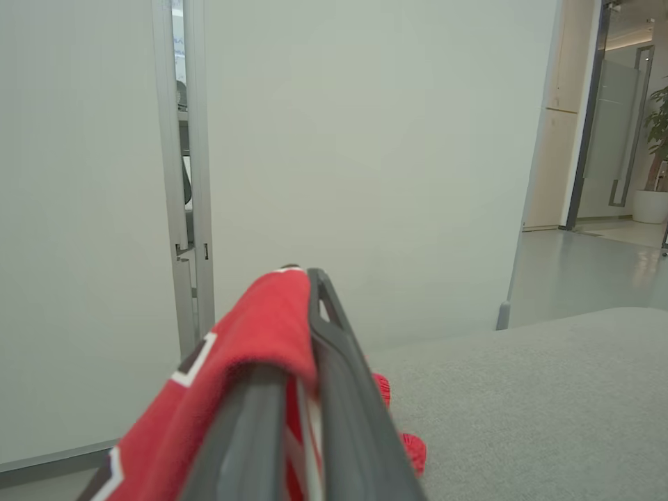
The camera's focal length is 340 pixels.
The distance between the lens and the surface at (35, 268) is 0.542 m.
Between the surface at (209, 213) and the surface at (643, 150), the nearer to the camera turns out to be the surface at (209, 213).
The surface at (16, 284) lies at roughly 0.533 m from the camera.
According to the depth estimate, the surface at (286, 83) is 0.678 m from the camera.
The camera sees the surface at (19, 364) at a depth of 0.561 m.
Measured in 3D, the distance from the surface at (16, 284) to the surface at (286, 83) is 0.633 m.
